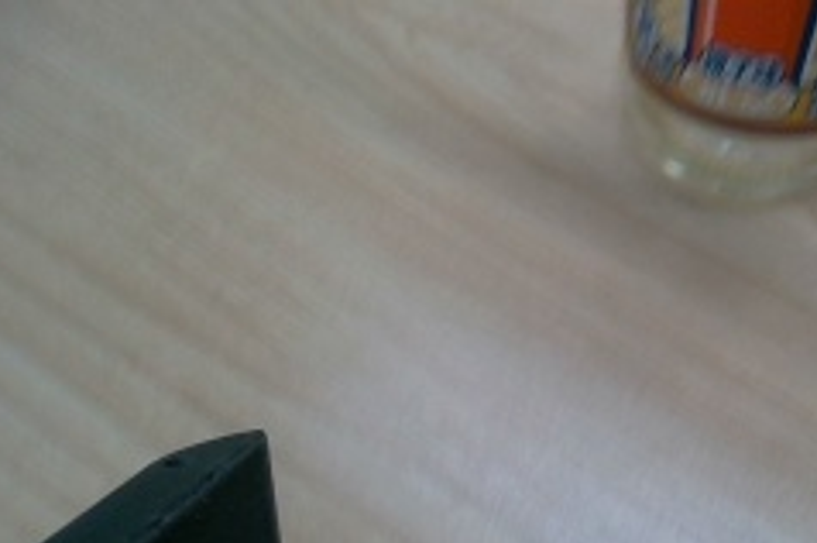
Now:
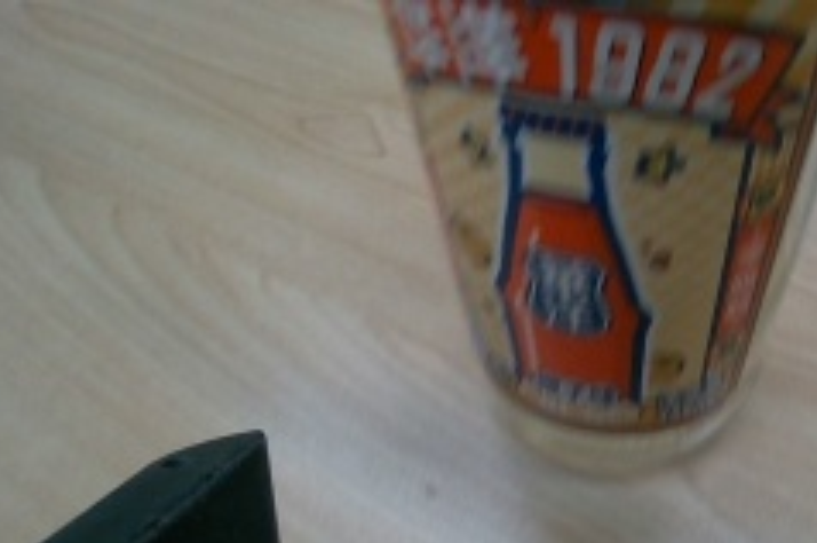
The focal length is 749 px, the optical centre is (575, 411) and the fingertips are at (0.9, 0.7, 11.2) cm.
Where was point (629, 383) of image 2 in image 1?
[796, 54]
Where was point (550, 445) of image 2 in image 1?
[687, 171]
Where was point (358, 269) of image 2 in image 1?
[499, 30]
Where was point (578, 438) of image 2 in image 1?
[721, 148]
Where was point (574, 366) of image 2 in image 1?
[748, 31]
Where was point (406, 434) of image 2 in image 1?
[544, 163]
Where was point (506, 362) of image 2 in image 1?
[676, 46]
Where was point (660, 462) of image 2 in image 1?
[786, 197]
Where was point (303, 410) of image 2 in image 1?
[447, 140]
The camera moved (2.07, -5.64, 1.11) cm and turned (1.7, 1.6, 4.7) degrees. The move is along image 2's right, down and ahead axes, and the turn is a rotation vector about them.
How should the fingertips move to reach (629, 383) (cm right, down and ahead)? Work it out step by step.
Same point in image 1: (796, 54)
Lens distortion: small
With the camera's turn undone = (796, 54) rotated by (-1.7, -1.6, -4.7) degrees = (742, 68)
Shift in y = 68 - 383 = -315 px
Pixels from centre = 68 - 411 = -343 px
Depth = (focal length × move down - pixels from centre × move ahead) / shift = (749 × (-5.64) - (-343) × 1.11) / (-315) = (-4224.36 - (-380.73)) / (-315) = -3843.63 / (-315) = 12.2 cm
Right of the camera = (x - centre x) × depth / focal length = (629 - 575) × 12.2 / 749 = 0.9 cm
Down from the camera = (y - centre y) × depth / focal length = (383 - 411) × 12.2 / 749 = -0.5 cm
Offset = (right, down, depth) - fingertips = (0.9, -0.5, 12.2) - (0.9, 0.7, 11.2) = (0.0, -1.2, 1.0) cm
Is that point where the fingertips would close? maybe
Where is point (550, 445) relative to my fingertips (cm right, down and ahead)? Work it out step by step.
Same point in image 1: (687, 171)
Lens distortion: small
With the camera's turn undone = (687, 171) rotated by (-1.7, -1.6, -4.7) degrees = (646, 189)
Shift in y = 189 - 445 = -256 px
Pixels from centre = 189 - 411 = -222 px
Depth = (focal length × move down - pixels from centre × move ahead) / shift = (749 × (-5.64) - (-222) × 1.11) / (-256) = (-4224.36 - (-246.42)) / (-256) = -3977.94 / (-256) = 15.5 cm
Right of the camera = (x - centre x) × depth / focal length = (550 - 575) × 15.5 / 749 = -0.5 cm
Down from the camera = (y - centre y) × depth / focal length = (445 - 411) × 15.5 / 749 = 0.7 cm
Offset = (right, down, depth) - fingertips = (-0.5, 0.7, 15.5) - (0.9, 0.7, 11.2) = (-1.4, 0.0, 4.3) cm
Is that point where the fingertips would close? no
